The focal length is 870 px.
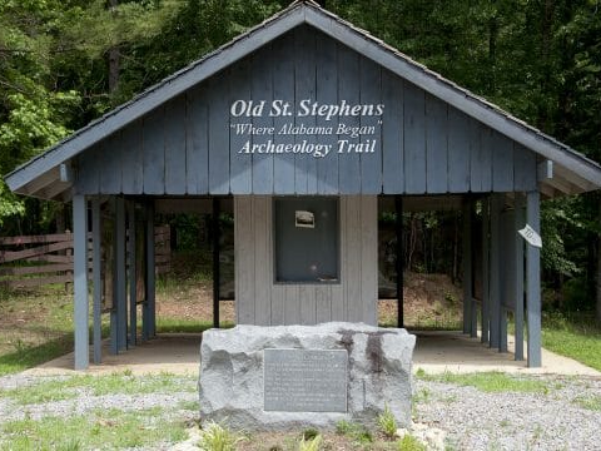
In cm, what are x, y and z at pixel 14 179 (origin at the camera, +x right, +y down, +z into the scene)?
(-387, -62, 1169)

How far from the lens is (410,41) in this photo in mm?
22579

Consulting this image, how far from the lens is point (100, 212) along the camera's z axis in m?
13.0

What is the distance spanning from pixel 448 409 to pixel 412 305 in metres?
14.9

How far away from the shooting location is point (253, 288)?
44.0 ft

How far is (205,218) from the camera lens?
35728 mm

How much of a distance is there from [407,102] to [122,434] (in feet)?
21.4

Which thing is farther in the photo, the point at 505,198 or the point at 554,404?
the point at 505,198

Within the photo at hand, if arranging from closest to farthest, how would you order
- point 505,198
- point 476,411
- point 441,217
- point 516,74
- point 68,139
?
1. point 476,411
2. point 68,139
3. point 505,198
4. point 516,74
5. point 441,217

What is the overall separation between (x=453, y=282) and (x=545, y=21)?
850cm

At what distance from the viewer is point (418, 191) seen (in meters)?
12.2

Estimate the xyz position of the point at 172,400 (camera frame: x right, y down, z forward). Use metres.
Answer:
(-1.41, 1.92, 9.52)

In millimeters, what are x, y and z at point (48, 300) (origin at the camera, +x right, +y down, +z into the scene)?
(-6862, 2026, 23523)

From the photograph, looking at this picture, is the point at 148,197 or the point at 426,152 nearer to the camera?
the point at 426,152

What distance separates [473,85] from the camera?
22.5 metres

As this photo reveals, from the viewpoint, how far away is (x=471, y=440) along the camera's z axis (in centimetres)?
770

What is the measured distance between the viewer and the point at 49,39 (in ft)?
49.5

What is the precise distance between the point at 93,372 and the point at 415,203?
298 inches

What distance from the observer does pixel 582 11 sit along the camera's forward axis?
19474mm

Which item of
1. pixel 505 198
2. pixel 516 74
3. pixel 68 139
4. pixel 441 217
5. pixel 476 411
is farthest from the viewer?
pixel 441 217

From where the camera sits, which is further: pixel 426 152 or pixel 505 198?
pixel 505 198

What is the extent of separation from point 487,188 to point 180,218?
2694cm

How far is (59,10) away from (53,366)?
13052mm
